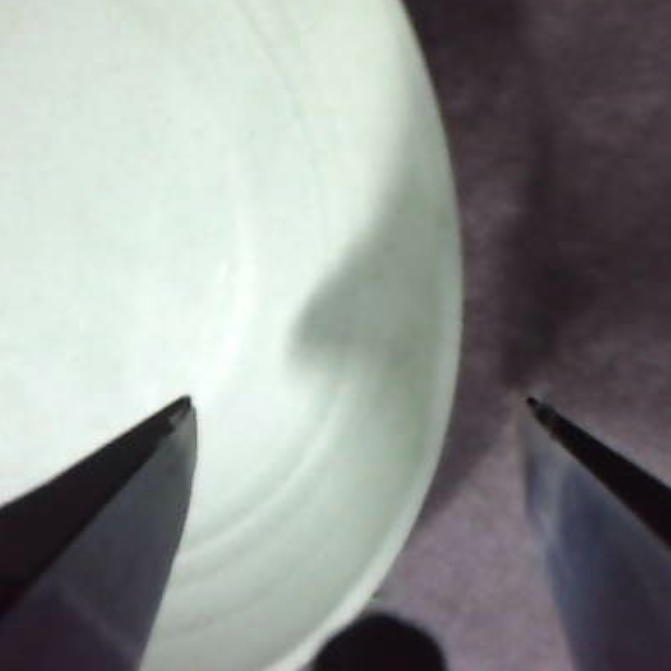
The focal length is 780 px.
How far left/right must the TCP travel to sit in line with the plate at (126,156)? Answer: left by 4.8 centimeters
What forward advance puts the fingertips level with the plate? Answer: 4.6 centimeters
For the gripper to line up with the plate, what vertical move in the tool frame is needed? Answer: up by 3.7 centimeters
